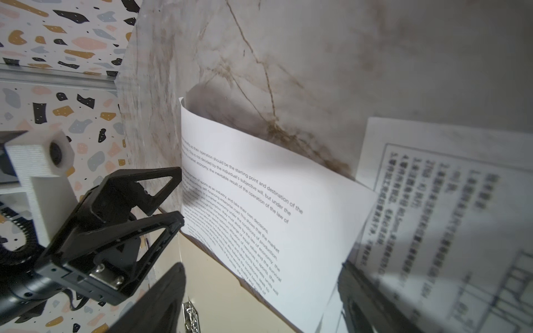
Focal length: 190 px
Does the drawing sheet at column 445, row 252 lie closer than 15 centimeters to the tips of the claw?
yes

